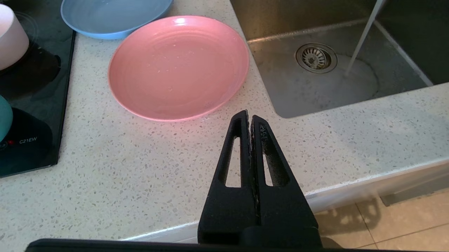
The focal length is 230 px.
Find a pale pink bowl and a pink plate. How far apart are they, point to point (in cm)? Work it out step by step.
Pale pink bowl: pixel (10, 37), depth ≈ 36.1 cm
Pink plate: pixel (179, 66), depth ≈ 36.9 cm
Difference across the image ≈ 27.3 cm
Depth difference = 36.9 - 36.1 = 0.8 cm
Straight-line distance = √(difference across the image² + depth difference²) = √(27.3² + 0.8²) = 27.3 cm
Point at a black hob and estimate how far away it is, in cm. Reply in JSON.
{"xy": [31, 115], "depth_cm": 32.9}
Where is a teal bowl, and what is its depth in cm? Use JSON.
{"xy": [3, 119], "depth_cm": 29.3}
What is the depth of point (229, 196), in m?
0.083
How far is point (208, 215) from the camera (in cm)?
7.6
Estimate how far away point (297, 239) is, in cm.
6.7
